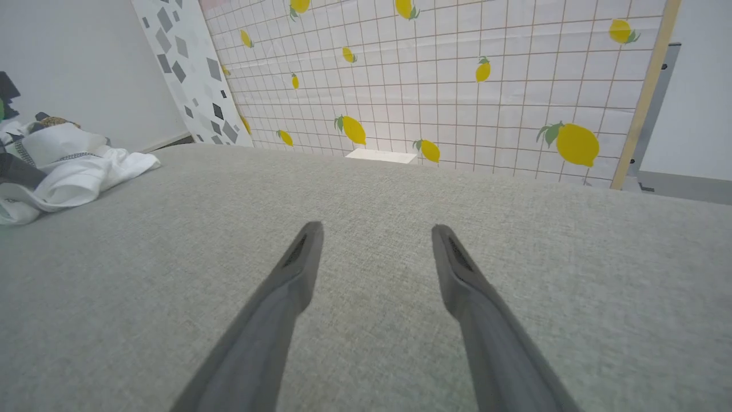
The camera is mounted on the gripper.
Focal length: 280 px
Q: How far away from the viewer does the shirt located at (x=68, y=172) sit?
A: 11 inches
Q: As seen in the photo, which lies farther from the camera: the table located at (x=366, y=195) or the lemon-print screen located at (x=457, y=86)?
A: The lemon-print screen
Q: Can you tell me whether the spot at (x=410, y=75) or the spot at (x=574, y=385) is closer to the camera?
A: The spot at (x=574, y=385)
Q: I'd like to know which is nearer the camera: the spot at (x=110, y=304) or the spot at (x=344, y=397).
A: The spot at (x=344, y=397)
Q: The spot at (x=246, y=125) — depth?
A: 47 inches
Q: Need depth of the spot at (x=503, y=198) from the camera.
A: 8 inches
Q: So how far is the shirt located at (x=68, y=172) from the lemon-print screen located at (x=457, y=86)?
A: 28 inches
